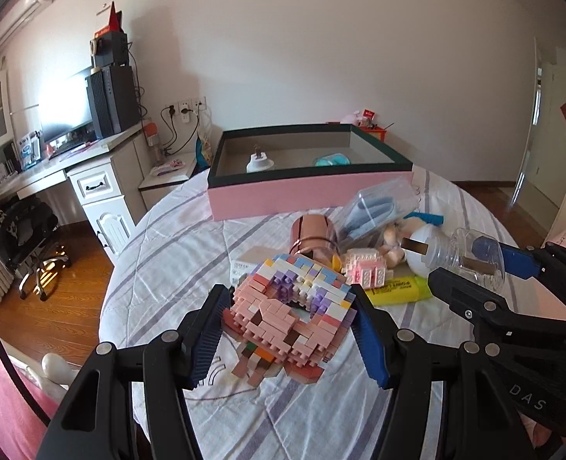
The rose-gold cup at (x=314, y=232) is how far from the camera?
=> 21 cm
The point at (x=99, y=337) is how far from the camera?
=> 17 cm
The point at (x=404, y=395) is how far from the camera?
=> 5 cm
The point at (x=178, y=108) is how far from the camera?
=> 120 cm
